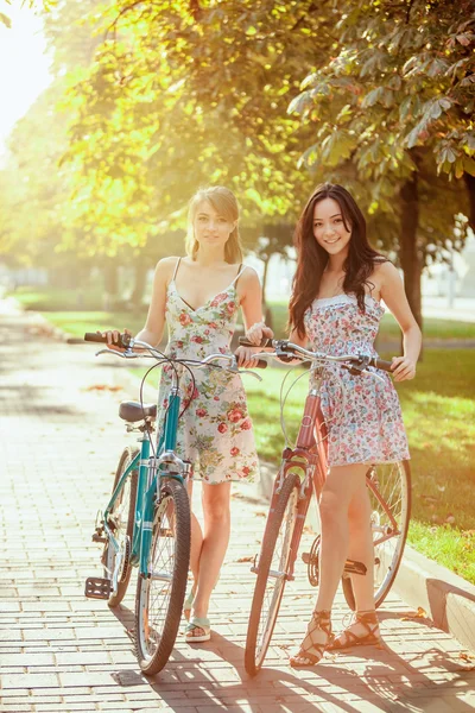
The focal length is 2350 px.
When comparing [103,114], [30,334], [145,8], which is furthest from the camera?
[30,334]

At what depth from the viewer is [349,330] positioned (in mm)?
10054

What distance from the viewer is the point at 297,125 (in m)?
28.8

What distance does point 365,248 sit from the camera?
33.7ft

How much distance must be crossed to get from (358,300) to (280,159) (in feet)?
75.2

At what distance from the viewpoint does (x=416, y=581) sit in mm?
11945

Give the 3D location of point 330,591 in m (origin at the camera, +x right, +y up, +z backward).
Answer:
(0.39, -0.98, -9.86)

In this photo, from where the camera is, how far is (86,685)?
932 centimetres

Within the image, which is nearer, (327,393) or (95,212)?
(327,393)

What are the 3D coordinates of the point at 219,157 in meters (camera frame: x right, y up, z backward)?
(-0.24, 2.64, -31.24)

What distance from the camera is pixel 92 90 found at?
31.4 meters

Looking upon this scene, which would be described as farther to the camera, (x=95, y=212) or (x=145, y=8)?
(x=95, y=212)

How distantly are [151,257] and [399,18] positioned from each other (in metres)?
63.5

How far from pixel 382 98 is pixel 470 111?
123cm

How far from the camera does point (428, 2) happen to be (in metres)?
16.0

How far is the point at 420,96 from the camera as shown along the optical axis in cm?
1611

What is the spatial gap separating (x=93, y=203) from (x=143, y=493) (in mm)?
30353

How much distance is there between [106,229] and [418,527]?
31.4 metres

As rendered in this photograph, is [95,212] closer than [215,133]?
No

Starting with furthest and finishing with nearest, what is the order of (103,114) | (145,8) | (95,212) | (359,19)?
(95,212)
(103,114)
(145,8)
(359,19)

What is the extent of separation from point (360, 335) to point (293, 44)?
48.3ft

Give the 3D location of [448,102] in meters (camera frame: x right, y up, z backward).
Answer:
(1.24, 1.49, -13.78)

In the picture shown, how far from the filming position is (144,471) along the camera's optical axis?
10.3 m
